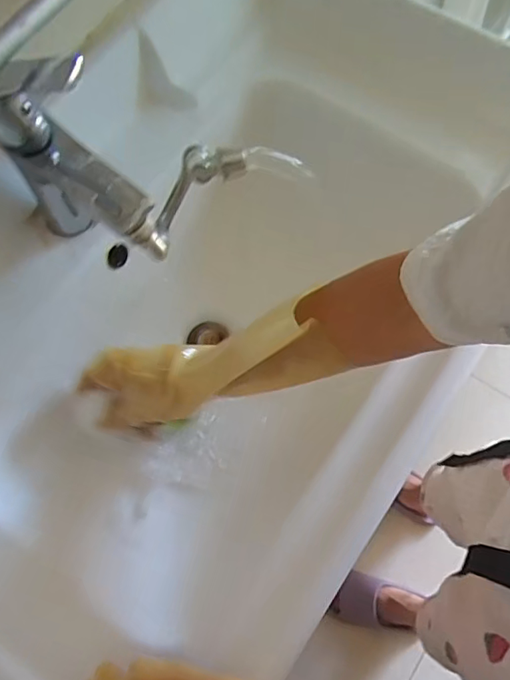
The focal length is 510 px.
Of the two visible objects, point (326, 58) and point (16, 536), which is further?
point (326, 58)

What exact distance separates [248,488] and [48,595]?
0.216 m

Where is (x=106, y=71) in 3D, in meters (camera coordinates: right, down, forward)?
(-0.154, -0.276, 0.535)

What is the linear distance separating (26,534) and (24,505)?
1.10 inches

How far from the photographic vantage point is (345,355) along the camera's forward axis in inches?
14.92

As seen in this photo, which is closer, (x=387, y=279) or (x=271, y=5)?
(x=387, y=279)

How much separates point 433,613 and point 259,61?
0.755m

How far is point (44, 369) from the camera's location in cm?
52.2

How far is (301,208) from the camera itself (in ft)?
1.839

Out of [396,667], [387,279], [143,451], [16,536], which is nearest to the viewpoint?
[387,279]

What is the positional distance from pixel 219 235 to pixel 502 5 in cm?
97.4

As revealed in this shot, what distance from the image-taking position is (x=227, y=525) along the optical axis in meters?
0.513

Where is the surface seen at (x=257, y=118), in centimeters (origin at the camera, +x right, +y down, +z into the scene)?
(0.3, -24.5, 58.1)

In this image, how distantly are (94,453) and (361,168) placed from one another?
1.360ft

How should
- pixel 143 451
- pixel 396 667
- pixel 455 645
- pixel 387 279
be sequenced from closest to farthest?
pixel 387 279, pixel 143 451, pixel 455 645, pixel 396 667

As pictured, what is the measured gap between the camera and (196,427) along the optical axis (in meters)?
0.569

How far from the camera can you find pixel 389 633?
3.651 feet

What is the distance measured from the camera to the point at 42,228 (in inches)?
20.06

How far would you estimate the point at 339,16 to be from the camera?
0.562 m

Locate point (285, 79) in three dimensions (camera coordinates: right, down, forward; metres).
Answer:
(0.033, -0.287, 0.581)

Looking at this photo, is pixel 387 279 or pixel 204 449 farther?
pixel 204 449

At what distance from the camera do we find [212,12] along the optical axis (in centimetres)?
54.9

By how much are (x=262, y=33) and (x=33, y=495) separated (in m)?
0.532
